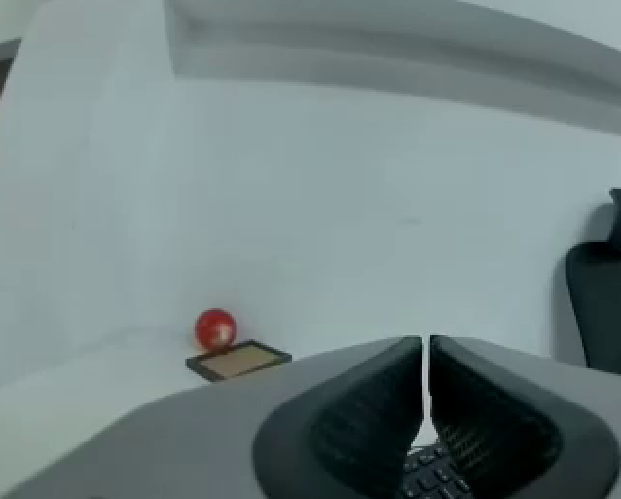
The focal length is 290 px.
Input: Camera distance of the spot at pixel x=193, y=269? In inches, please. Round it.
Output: ~25 inches
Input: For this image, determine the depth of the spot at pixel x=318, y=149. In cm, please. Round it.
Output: ~61 centimetres
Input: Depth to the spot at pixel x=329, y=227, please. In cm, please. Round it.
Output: ~61 centimetres
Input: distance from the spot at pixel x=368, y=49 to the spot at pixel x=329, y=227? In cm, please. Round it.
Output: ~42 centimetres
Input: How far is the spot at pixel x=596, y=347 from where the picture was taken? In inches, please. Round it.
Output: ~18 inches
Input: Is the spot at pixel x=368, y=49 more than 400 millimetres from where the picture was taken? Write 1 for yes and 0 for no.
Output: 1
